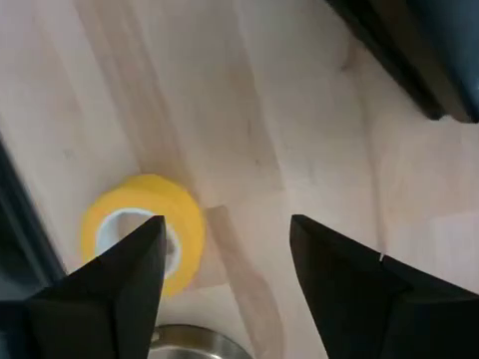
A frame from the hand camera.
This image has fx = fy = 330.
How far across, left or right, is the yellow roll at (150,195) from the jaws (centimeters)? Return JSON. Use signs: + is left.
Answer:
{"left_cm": 3.6}
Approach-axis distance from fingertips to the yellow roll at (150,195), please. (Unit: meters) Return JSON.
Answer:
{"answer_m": 0.045}
